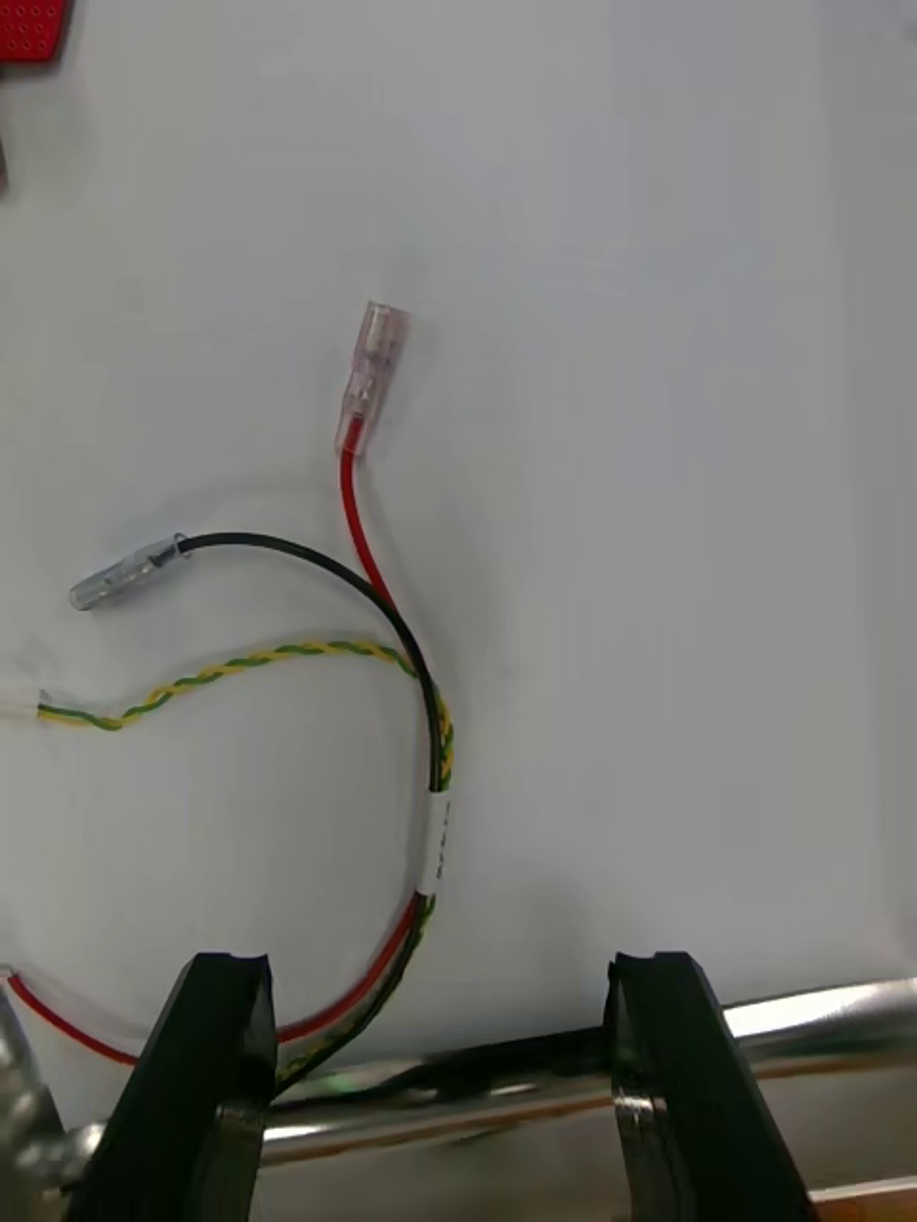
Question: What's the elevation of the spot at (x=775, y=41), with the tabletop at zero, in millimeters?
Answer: 0 millimeters

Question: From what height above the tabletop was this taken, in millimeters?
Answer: 127 millimeters

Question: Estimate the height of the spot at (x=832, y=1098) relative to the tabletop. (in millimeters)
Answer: 16 millimeters

